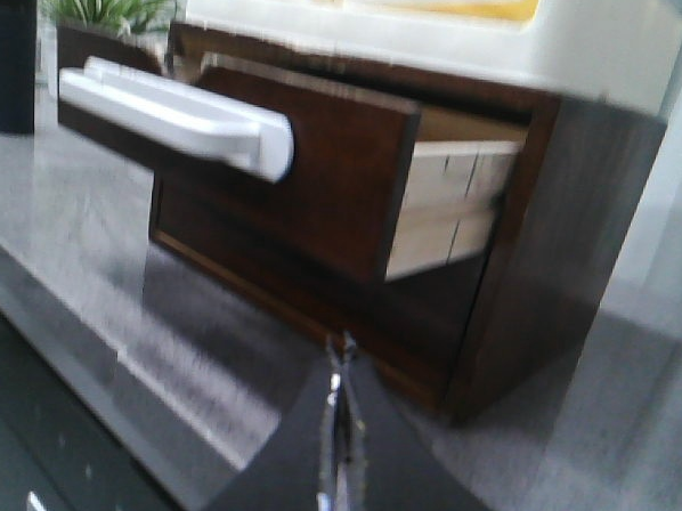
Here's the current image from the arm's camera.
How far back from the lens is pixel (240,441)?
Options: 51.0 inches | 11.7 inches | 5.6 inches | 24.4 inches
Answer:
11.7 inches
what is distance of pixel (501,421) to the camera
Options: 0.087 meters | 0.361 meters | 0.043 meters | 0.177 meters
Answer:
0.361 meters
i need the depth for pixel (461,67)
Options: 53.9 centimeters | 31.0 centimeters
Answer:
31.0 centimeters
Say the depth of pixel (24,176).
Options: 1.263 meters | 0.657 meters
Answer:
0.657 meters
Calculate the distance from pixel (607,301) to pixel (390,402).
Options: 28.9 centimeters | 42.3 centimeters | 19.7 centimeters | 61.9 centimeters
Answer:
61.9 centimeters
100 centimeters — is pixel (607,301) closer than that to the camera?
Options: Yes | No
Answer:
Yes
